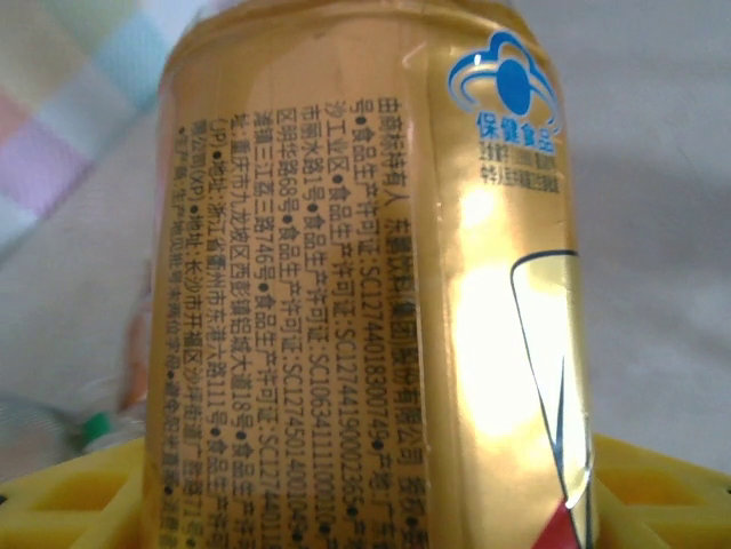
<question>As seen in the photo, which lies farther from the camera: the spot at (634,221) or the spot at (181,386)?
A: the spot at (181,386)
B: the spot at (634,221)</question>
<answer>B</answer>
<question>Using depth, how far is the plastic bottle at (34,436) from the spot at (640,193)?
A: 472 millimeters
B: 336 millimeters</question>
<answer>A</answer>
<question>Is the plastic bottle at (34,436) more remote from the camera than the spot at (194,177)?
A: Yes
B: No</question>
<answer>A</answer>
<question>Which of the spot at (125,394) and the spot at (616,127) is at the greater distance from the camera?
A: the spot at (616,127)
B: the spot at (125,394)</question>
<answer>A</answer>
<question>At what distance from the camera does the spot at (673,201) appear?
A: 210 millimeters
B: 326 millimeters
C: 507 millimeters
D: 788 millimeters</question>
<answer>B</answer>
